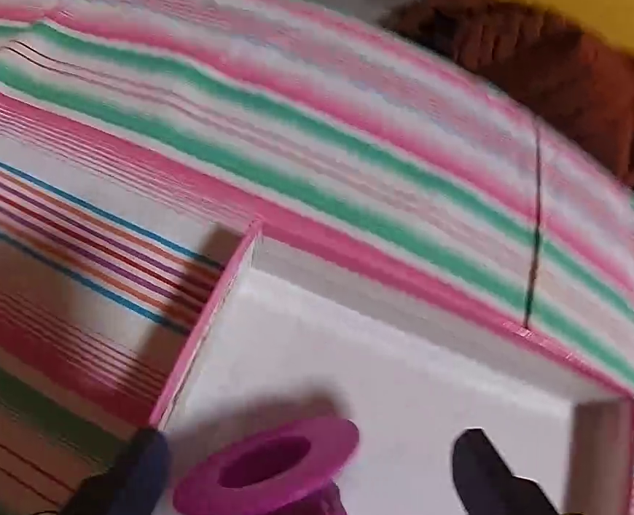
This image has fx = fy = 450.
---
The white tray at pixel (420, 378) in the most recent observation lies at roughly 17 cm from the camera.
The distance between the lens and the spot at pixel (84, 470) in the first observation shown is 13 cm.
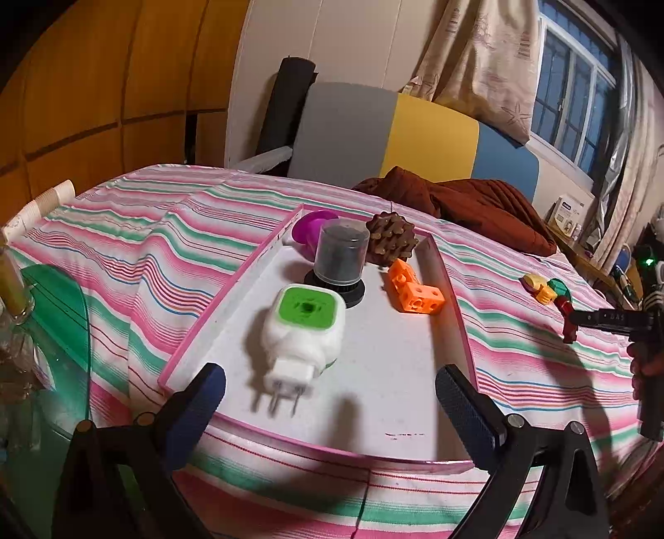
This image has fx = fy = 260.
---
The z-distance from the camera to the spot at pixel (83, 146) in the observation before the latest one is 19 cm.
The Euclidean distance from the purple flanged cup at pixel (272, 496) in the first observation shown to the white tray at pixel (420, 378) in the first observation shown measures 9 cm.
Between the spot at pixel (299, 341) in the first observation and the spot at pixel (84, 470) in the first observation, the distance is 9 cm.
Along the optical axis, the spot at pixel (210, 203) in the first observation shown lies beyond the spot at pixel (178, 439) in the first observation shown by 5 cm.
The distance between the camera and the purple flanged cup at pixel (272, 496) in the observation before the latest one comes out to 10 cm.
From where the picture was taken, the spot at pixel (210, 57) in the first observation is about 24 cm away.
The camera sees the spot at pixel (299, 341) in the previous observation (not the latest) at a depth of 17 cm.
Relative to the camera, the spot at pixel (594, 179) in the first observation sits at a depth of 29 cm.
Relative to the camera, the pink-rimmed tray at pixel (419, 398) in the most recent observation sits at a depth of 16 cm.
